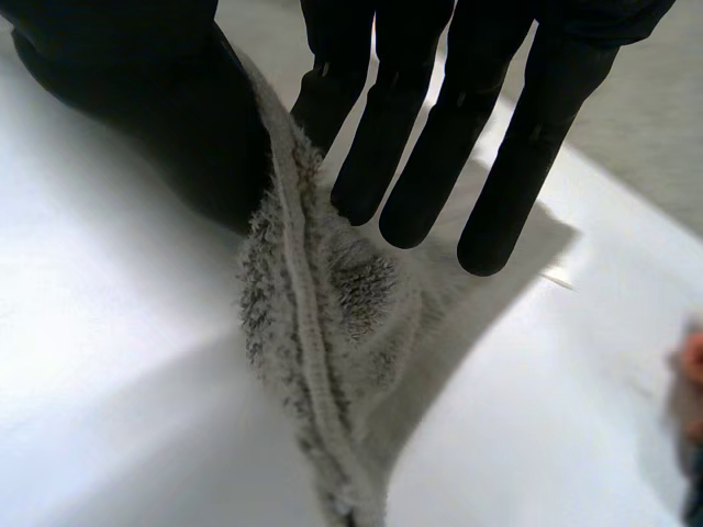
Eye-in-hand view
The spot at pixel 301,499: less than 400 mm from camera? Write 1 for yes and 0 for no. 1
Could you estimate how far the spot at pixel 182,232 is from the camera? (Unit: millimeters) 201
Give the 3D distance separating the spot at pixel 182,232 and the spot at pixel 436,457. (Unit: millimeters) 150
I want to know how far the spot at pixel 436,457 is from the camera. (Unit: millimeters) 179
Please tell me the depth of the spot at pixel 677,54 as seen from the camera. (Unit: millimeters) 493
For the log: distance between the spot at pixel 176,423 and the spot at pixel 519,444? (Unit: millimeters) 151
